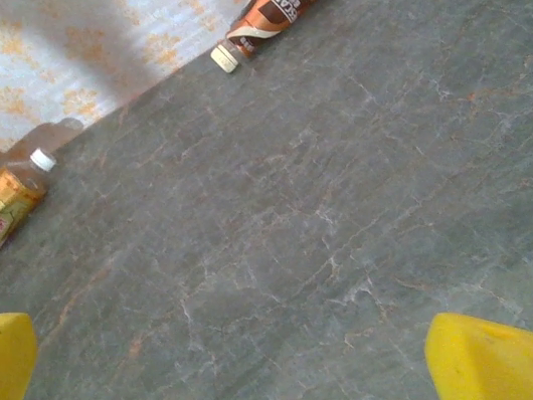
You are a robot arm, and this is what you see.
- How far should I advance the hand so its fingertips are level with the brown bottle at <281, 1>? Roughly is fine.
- 40 centimeters
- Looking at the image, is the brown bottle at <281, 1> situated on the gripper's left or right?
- right
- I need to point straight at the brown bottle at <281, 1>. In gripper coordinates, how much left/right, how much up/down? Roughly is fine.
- 6 centimeters right; 6 centimeters up
